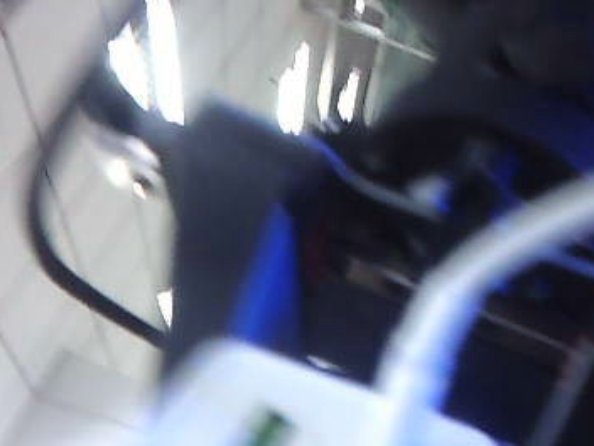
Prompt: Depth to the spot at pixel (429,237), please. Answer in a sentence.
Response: The depth of the spot at pixel (429,237) is 0.15 m.

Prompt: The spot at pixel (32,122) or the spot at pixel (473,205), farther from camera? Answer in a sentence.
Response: In terms of distance to the camera, between the spot at pixel (32,122) and the spot at pixel (473,205) the larger belongs to the spot at pixel (32,122).

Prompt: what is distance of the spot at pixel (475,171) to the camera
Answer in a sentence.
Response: From the lens, the spot at pixel (475,171) is about 0.15 m away.

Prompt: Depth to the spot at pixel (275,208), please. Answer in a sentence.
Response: From the viewpoint of this photo, the spot at pixel (275,208) is 0.14 m away.

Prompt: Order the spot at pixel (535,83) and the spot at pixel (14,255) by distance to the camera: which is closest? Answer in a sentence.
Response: In this photo, of the spot at pixel (535,83) and the spot at pixel (14,255), the one closer to the camera is the spot at pixel (535,83).

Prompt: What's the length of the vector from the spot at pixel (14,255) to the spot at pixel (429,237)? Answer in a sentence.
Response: The actual distance between the spot at pixel (14,255) and the spot at pixel (429,237) is close to 2.86 m.

